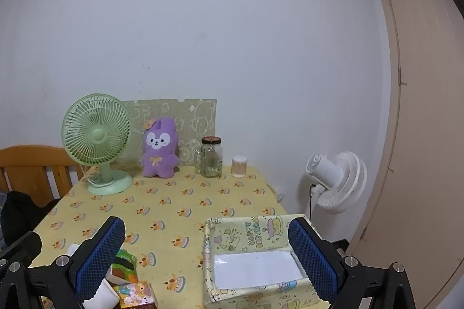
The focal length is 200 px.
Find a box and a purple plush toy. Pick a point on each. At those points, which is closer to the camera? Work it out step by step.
Box: at (252, 245), depth ~ 35.2 cm
Purple plush toy: at (160, 158), depth ~ 69.6 cm
Comparison: 35.2 < 69.6
Closer to the camera: box
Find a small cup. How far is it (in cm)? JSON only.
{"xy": [238, 170], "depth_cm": 73.3}
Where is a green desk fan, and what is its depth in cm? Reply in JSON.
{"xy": [96, 127], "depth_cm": 47.4}
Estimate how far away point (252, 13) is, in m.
0.62
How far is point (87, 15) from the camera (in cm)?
54.8
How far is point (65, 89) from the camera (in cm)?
65.8
